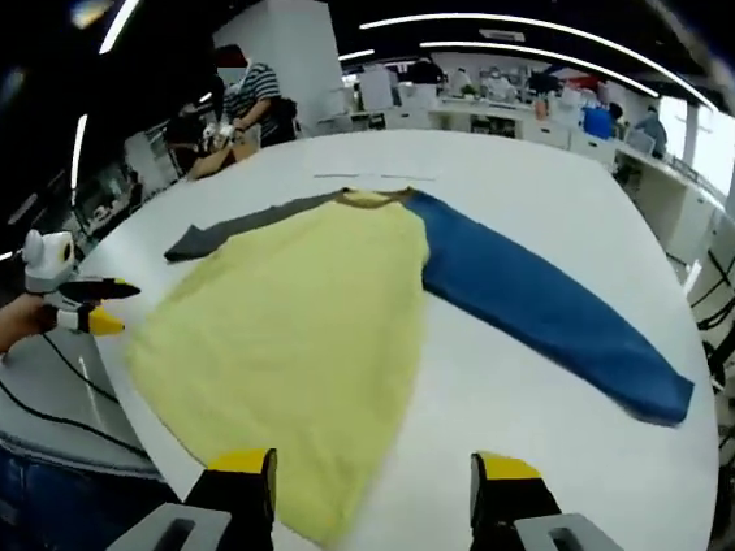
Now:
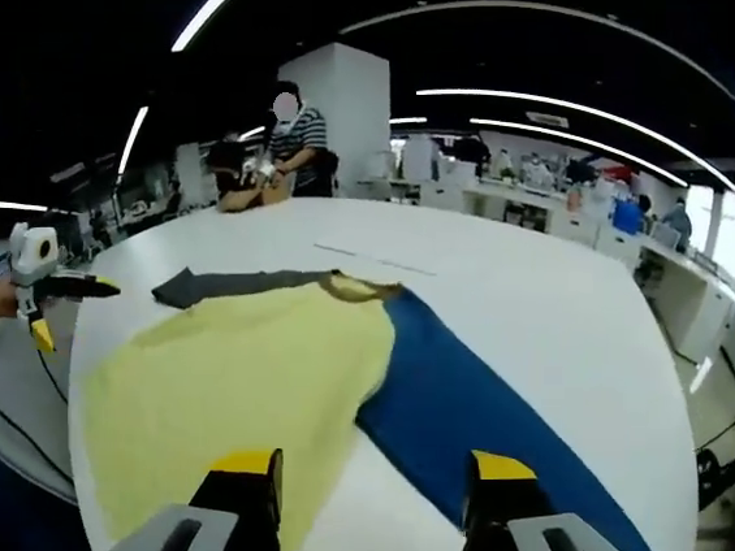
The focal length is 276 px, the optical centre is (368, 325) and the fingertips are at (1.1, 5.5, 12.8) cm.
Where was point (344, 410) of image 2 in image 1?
[407, 290]
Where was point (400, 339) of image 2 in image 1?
[429, 227]
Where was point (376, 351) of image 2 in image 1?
[413, 239]
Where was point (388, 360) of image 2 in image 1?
[427, 243]
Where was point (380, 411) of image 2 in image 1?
[438, 279]
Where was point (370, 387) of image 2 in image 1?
[422, 265]
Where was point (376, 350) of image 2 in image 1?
[412, 238]
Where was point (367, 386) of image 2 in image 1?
[419, 265]
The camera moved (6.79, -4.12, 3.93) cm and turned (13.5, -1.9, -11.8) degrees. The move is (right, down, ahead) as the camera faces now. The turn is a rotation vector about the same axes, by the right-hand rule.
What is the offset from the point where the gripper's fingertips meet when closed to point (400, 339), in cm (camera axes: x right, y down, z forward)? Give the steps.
Match in image 1: (429, 227)
Lens distortion: too large to triangulate
Depth ≈ 29.6 cm
Right of the camera = (x − centre x) × depth / focal length = (400 − 368) × 29.6 / 276 = 3.4 cm
Down from the camera = (y − centre y) × depth / focal length = (339 − 325) × 29.6 / 276 = 1.5 cm
From the fingertips = (right, down, depth) − fingertips = (3.4, 1.5, 29.6) − (1.1, 5.5, 12.8) = (2.3, -4.0, 16.8) cm
Between the fingers? no
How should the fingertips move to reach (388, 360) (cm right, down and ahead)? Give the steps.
Match in image 1: (427, 243)
Lens distortion: too large to triangulate
Depth ≈ 26.5 cm
Right of the camera = (x − centre x) × depth / focal length = (388 − 368) × 26.5 / 276 = 1.9 cm
Down from the camera = (y − centre y) × depth / focal length = (360 − 325) × 26.5 / 276 = 3.4 cm
From the fingertips = (right, down, depth) − fingertips = (1.9, 3.4, 26.5) − (1.1, 5.5, 12.8) = (0.8, -2.1, 13.7) cm
Between the fingers? no
